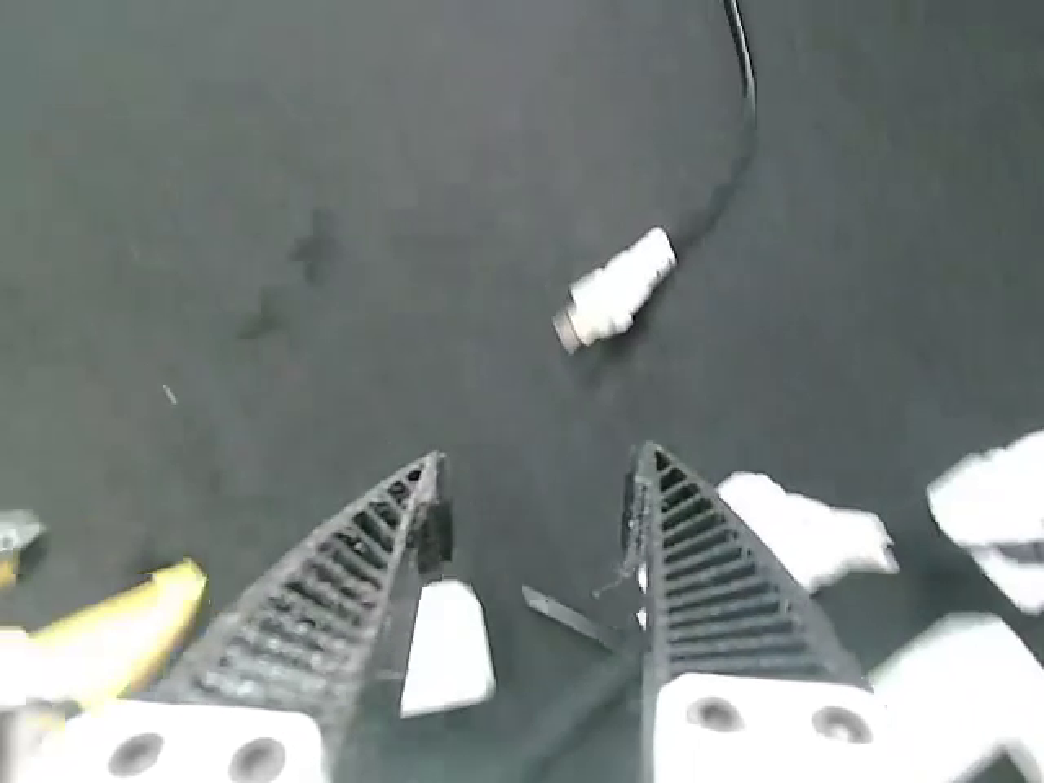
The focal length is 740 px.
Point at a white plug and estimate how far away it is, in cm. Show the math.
Position in the image: (607, 297)
Edge pixels: (559, 334), (675, 255)
Apparent size = sqrt((675 - 559)^2 + (334 - 255)^2) = 140 px
Physical size: about 5.3 cm
Distance = focal length * physical size / apparent size = 740 * 5.3 / 140 = 28.0 cm
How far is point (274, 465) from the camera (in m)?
0.28
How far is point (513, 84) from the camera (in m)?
0.32
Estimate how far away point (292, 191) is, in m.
0.32
